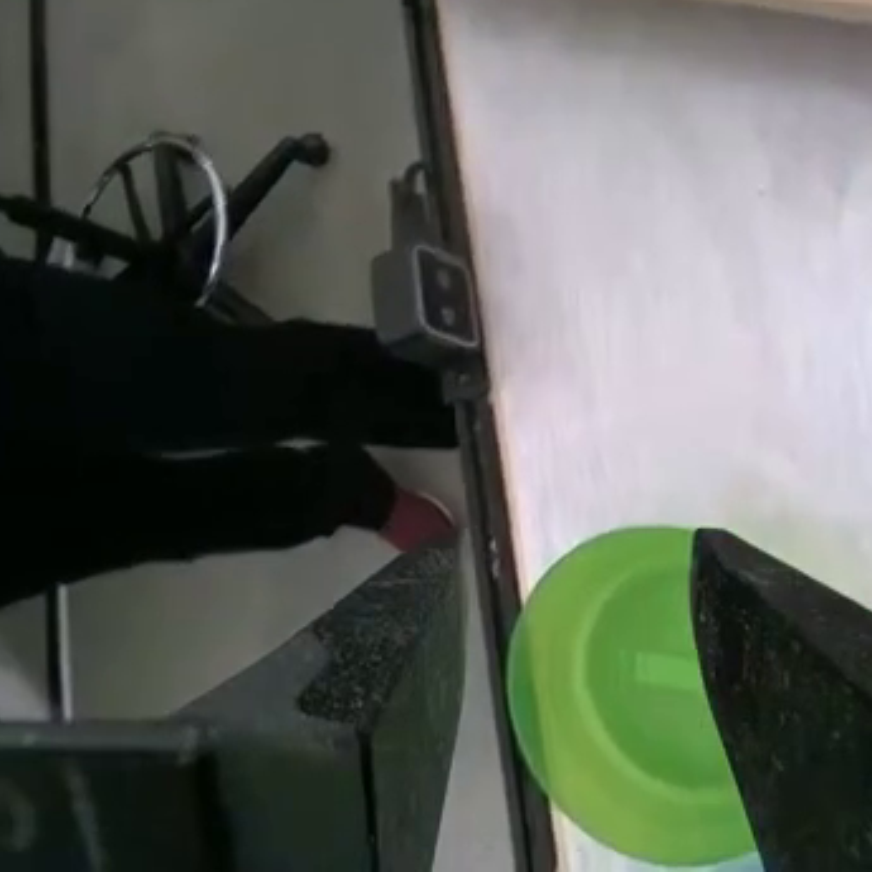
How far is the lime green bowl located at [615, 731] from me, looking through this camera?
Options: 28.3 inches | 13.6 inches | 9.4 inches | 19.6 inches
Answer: 13.6 inches
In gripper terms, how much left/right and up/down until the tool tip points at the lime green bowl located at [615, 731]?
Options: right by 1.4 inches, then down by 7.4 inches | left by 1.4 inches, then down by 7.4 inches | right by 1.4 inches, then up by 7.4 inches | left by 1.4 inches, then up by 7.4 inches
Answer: right by 1.4 inches, then down by 7.4 inches
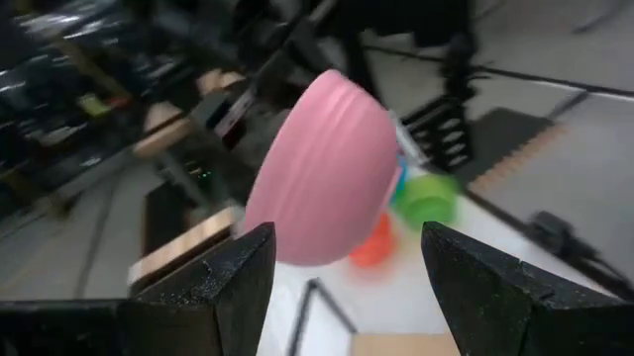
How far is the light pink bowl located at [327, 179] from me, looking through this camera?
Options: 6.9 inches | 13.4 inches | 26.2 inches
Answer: 6.9 inches
